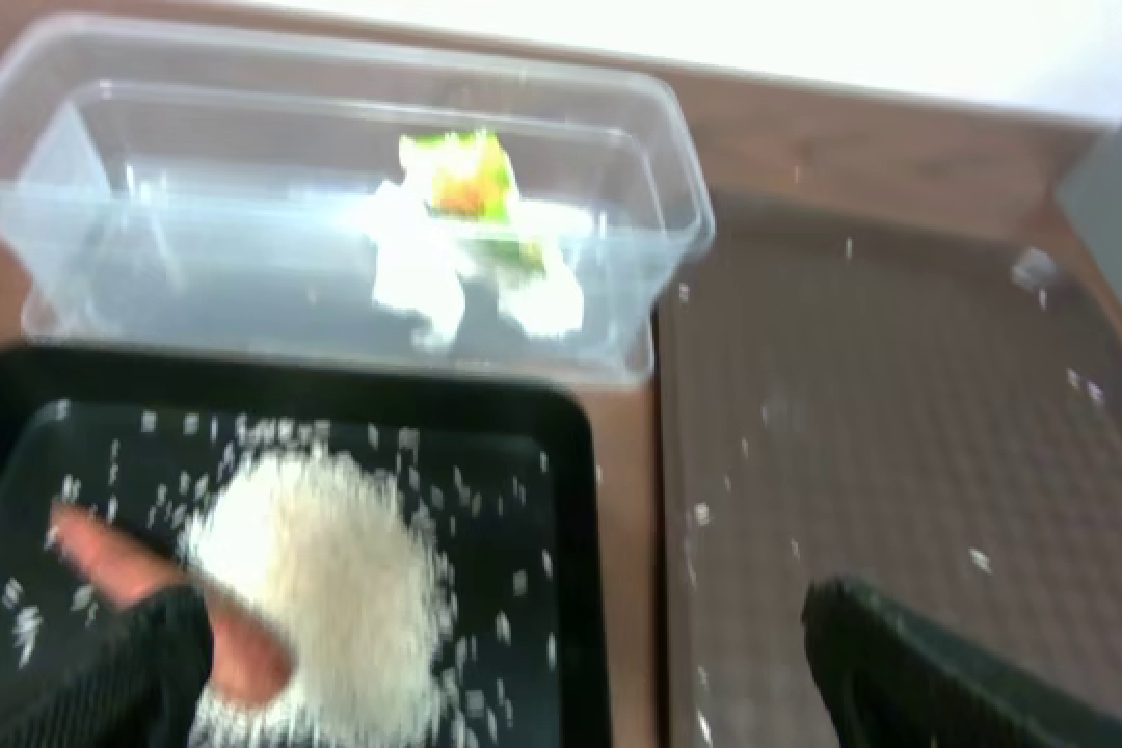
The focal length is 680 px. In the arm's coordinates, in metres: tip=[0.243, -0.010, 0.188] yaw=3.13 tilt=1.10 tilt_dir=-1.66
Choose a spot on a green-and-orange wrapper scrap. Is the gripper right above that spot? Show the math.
Green-and-orange wrapper scrap: at (456, 171)
Where the gripper would land: below the image
Offset right in the image ≈ -0.006 m
Offset up in the image ≈ 0.282 m
Image right, in the arm's axes = (cos(yaw), sin(yaw)) = (cos(3.13), sin(3.13)) = (-1.000, 0.012)
Image up, in the arm's axes = (-sin(yaw), cos(yaw)) = (-0.012, -1.000)
Move = offset right × image right + offset up × image up = -0.006 × (-1.000, 0.012) + 0.282 × (-0.012, -1.000) = (0.003, -0.282) m
Goal = tip + move = (0.243, -0.010) + (0.003, -0.282) = (0.246, -0.292) m
Distance to move = √(0.003² + (-0.282)²) = 0.282 m
Lined up (within 0.02 m)? 0.282 ≥ 0.02, so no
